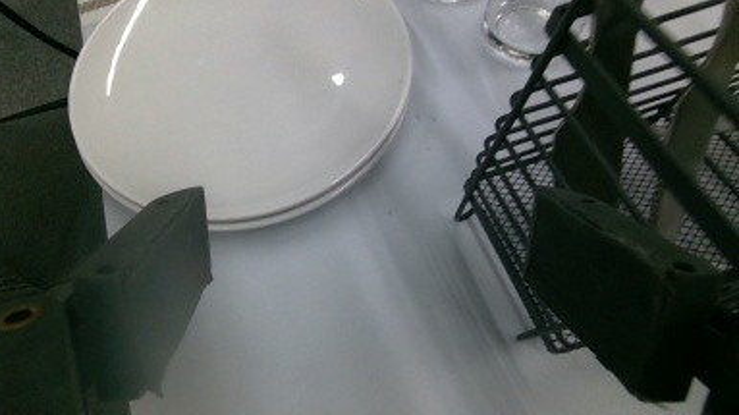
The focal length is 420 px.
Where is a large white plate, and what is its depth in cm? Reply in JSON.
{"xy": [244, 72], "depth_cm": 26.2}
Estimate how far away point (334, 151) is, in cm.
22.2
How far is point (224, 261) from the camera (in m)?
0.220
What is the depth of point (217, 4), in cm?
28.6
